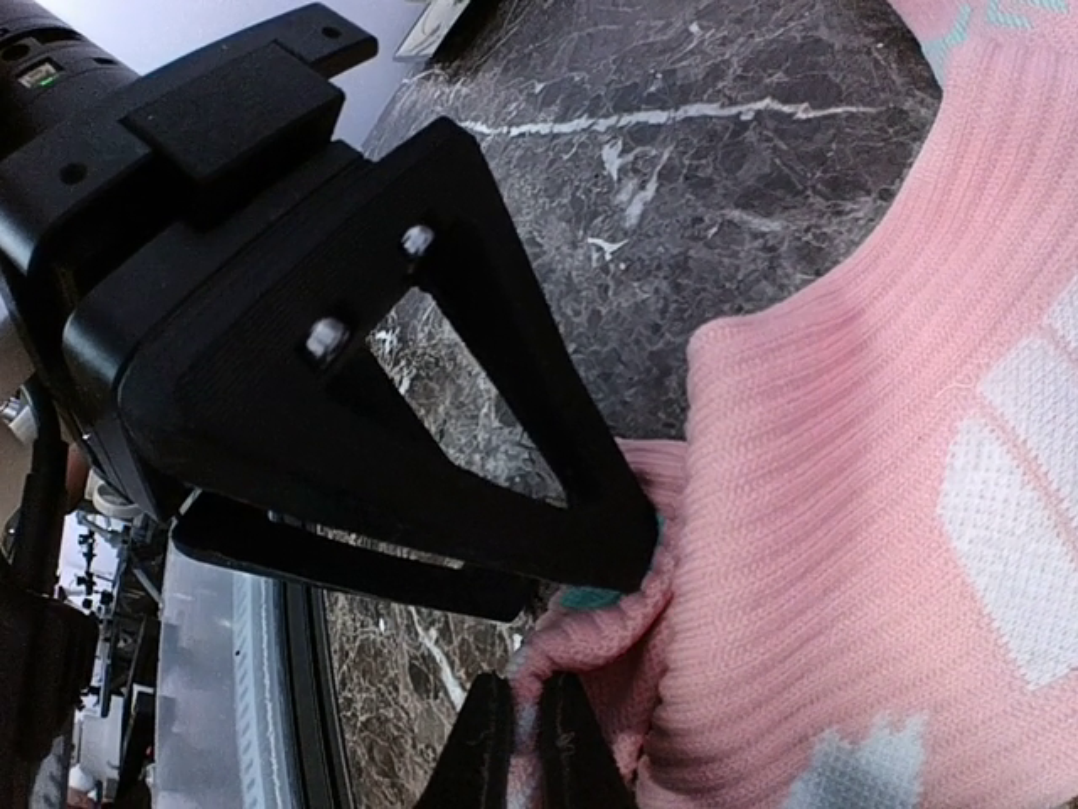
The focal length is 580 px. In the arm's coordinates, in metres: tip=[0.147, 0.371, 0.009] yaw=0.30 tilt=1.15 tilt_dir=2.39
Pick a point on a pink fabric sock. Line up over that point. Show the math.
Pink fabric sock: pixel (848, 632)
Where the gripper would land: (600, 694)
Error right in the image ≈ 0.054 m
Error up in the image ≈ 0.006 m
Image right, in the arm's axes = (cos(yaw), sin(yaw)) = (cos(0.30), sin(0.30)) = (0.955, 0.296)
Image up, in the arm's axes = (-sin(yaw), cos(yaw)) = (-0.296, 0.955)
Move = error right × image right + error up × image up = 0.054 × (0.955, 0.296) + 0.006 × (-0.296, 0.955) = (0.050, 0.022) m
Target = tip + move = (0.147, 0.371) + (0.050, 0.022) = (0.197, 0.393) m
Length of the move = √(0.050² + 0.022²) = 0.055 m
Lined up before moving (within 0.02 m)? 0.055 ≥ 0.02, so no
